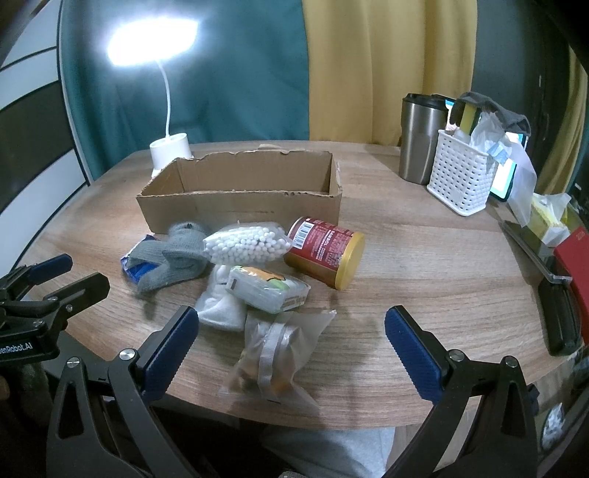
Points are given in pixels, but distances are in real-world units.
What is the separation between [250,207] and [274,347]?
14.7 centimetres

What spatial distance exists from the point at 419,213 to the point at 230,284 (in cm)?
28.7

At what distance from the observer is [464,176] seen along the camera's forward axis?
0.259 m

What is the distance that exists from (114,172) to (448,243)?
2.684 feet

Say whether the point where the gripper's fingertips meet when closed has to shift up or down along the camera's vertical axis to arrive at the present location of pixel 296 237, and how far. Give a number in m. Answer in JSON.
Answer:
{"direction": "up", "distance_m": 0.041}

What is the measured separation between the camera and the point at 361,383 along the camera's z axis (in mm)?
148

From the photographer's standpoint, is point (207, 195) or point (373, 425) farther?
point (207, 195)

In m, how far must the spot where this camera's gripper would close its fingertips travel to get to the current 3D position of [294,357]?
0.039

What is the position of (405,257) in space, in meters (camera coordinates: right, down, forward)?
(0.135, 0.017, 0.243)

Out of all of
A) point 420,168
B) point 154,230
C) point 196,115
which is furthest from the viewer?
point 196,115

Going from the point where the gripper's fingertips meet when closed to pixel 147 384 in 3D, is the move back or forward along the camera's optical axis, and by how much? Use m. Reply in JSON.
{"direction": "back", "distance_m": 0.074}

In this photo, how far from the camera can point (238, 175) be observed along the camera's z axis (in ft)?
1.100

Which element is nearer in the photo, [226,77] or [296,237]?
[296,237]

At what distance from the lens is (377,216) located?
302 millimetres

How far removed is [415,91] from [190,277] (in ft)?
2.123

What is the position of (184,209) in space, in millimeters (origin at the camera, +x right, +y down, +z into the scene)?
(-122, -38, 242)

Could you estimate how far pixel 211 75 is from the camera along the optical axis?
0.433 meters

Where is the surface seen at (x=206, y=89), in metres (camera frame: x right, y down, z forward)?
(-0.218, -0.400, 0.465)

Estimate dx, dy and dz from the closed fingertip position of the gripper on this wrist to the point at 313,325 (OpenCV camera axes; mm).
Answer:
(16, 23, 27)

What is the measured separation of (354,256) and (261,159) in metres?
0.208

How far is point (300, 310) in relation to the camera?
0.203 m

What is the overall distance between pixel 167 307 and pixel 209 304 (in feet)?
0.226

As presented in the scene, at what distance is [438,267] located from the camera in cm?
22.8

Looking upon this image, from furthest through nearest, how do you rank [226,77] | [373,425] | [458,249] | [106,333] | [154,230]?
[226,77] → [154,230] → [458,249] → [106,333] → [373,425]

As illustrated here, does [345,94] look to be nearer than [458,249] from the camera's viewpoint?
No

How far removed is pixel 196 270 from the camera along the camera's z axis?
0.192 m

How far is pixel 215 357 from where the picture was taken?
169 mm
